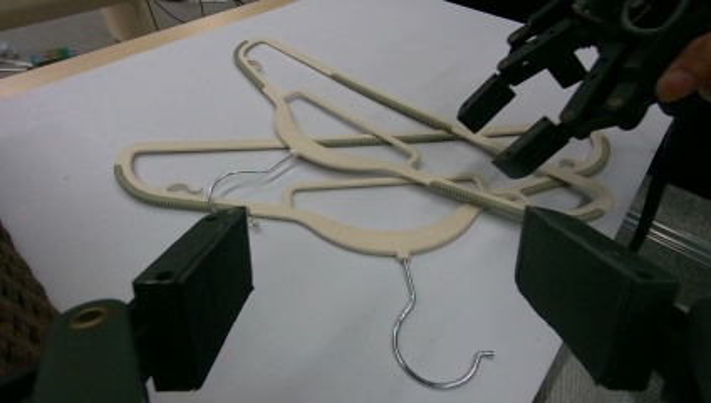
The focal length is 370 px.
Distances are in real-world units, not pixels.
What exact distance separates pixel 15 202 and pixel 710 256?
1.430m

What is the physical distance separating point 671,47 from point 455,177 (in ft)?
0.481

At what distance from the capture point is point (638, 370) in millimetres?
67

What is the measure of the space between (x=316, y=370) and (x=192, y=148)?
210mm

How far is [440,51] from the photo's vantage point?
44.7 centimetres

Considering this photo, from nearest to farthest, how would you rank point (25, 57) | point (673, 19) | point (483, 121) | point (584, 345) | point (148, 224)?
point (584, 345)
point (673, 19)
point (148, 224)
point (483, 121)
point (25, 57)

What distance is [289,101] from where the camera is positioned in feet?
1.186

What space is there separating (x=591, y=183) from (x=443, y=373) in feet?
0.648

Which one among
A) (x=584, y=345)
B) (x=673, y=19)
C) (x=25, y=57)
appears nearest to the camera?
(x=584, y=345)

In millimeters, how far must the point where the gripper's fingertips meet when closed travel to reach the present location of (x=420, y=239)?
138

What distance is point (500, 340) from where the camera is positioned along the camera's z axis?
20.3 centimetres

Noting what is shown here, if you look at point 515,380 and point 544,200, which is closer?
point 515,380

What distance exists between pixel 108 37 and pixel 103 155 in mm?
2044

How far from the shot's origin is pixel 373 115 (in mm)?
349

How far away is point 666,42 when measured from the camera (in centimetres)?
18.0

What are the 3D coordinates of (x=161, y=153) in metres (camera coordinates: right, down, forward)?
(-0.161, -0.040, 0.301)

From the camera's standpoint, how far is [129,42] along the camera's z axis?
487 millimetres

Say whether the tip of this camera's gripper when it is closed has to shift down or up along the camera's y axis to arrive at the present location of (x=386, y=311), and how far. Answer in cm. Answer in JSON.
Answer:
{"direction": "down", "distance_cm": 5.7}

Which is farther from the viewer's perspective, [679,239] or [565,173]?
[679,239]

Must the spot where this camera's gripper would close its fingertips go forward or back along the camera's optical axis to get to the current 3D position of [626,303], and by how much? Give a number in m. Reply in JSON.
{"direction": "back", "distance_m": 0.049}

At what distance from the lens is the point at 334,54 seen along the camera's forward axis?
17.01 inches

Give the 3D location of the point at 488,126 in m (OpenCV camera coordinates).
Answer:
(0.123, -0.069, 0.336)

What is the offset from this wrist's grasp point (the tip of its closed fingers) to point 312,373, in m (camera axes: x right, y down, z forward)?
(-0.032, 0.081, 0.074)

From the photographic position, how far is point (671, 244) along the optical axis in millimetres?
1041

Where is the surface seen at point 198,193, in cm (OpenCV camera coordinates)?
(-11.8, -0.6, 27.2)

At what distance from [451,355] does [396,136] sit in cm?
19.0

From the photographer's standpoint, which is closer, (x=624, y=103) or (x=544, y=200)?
(x=624, y=103)
